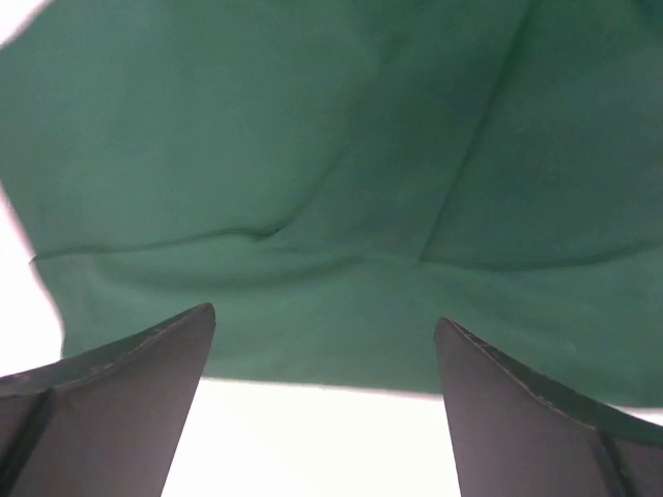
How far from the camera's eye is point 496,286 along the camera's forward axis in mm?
241

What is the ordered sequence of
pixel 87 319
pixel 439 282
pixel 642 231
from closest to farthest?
pixel 642 231, pixel 439 282, pixel 87 319

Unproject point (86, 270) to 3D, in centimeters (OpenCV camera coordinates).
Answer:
(-27.8, 1.3, 44.2)

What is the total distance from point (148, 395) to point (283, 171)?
204 millimetres

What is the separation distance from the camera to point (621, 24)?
174 millimetres

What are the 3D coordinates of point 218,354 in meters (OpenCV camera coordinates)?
(-0.113, 0.092, 0.384)

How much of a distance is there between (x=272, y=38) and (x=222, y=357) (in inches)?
10.97

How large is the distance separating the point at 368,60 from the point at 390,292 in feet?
0.480

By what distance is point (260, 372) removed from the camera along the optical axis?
370mm

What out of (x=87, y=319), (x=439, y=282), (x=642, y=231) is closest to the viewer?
(x=642, y=231)

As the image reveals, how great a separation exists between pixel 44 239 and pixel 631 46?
55.7cm

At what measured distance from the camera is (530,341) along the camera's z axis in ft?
0.808

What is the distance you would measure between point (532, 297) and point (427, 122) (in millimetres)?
119

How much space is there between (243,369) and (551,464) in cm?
33.5

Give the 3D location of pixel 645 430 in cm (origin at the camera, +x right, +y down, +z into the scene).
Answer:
(5.2, 2.9, 6.7)

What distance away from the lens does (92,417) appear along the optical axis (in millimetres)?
79

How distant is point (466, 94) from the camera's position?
21.1cm

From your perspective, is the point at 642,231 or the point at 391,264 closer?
the point at 642,231

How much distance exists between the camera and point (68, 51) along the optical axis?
1.110 ft

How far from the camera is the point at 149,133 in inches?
12.87

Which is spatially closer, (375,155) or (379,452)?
(375,155)

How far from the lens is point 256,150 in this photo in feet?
0.937

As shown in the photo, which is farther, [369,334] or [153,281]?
[153,281]
